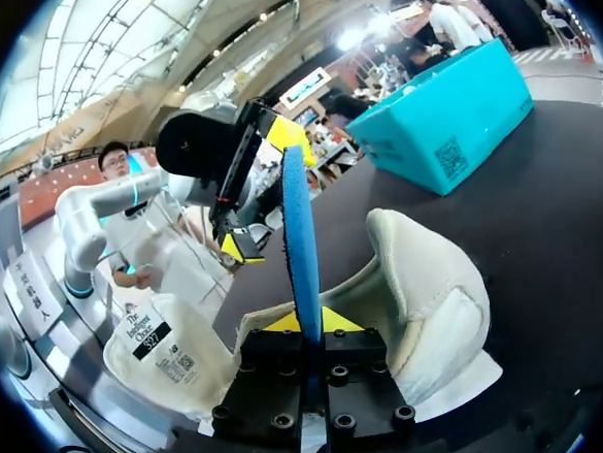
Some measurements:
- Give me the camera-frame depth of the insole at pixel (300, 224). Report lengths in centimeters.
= 6.4
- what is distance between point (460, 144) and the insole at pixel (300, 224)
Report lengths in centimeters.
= 27.6
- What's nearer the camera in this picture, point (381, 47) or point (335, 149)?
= point (335, 149)
